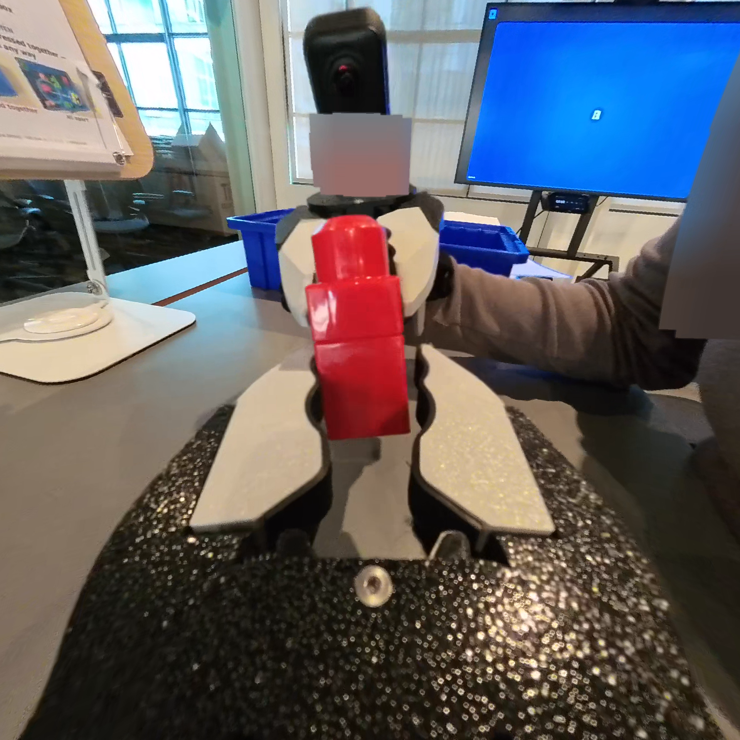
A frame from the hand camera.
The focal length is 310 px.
> I'm trying to tell which is farther from the camera, the spot at pixel column 393, row 221 or the spot at pixel column 487, row 434.
a: the spot at pixel column 487, row 434
b: the spot at pixel column 393, row 221
b
> Of the spot at pixel column 689, row 538 and the spot at pixel column 643, row 191, is the latter farther from the camera?
a: No
b: Yes
b
> How far from the camera would you say the spot at pixel column 314, row 442 is?
a: 0.081 m
b: 0.139 m
a
